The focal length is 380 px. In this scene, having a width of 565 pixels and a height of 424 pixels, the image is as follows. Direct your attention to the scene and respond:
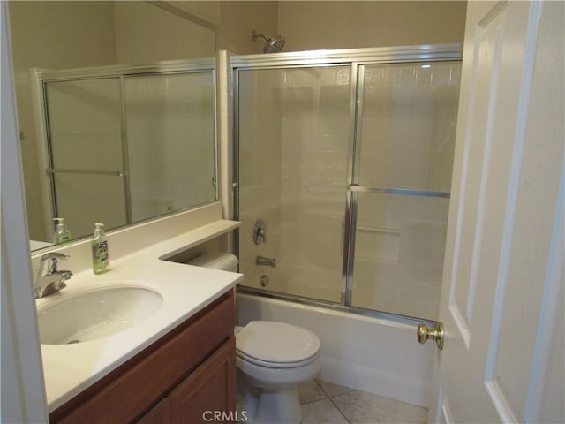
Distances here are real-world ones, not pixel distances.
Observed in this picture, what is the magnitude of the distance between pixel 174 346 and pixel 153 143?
1244 mm

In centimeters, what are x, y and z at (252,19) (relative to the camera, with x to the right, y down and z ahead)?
(-21, -129, 257)

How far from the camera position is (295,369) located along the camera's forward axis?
1711 mm

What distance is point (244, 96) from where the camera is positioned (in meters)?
2.50

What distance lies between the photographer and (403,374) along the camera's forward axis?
2090 mm

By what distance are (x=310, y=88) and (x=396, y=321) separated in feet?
5.64

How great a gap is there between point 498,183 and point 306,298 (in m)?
1.88

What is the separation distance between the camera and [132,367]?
989mm

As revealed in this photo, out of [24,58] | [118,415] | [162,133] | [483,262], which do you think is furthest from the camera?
[162,133]

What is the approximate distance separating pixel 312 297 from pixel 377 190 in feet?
2.78

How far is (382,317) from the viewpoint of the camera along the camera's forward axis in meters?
2.16

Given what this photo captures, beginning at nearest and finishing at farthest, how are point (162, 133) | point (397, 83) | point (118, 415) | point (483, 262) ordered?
point (483, 262)
point (118, 415)
point (162, 133)
point (397, 83)

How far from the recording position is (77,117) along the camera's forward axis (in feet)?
5.19

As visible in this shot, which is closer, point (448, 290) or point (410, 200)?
point (448, 290)

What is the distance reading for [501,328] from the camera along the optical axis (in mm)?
579

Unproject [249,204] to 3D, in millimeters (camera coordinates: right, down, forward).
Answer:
(-228, -52, 2627)

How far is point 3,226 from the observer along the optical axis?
1.36 feet

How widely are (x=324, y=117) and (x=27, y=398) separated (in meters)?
2.66

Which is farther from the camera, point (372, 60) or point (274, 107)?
point (274, 107)

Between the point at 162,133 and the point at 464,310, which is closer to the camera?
the point at 464,310

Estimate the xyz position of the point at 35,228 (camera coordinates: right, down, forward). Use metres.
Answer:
(-0.89, 0.06, 1.38)

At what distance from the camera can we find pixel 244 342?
1.83 meters

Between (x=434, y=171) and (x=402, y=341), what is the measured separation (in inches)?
46.2
